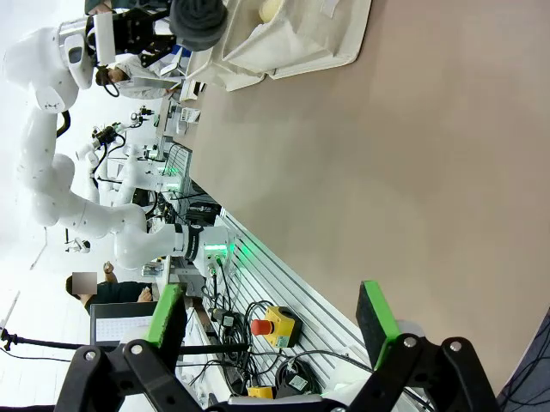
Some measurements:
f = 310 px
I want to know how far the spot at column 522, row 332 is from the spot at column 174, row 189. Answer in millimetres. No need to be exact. 2201
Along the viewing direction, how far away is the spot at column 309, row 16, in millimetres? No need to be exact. 344
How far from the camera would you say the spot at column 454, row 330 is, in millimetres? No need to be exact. 238
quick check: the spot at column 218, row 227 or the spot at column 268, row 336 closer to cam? spot at column 268, row 336
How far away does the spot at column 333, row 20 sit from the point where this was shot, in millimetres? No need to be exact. 369
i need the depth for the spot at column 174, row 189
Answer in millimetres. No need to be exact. 2155
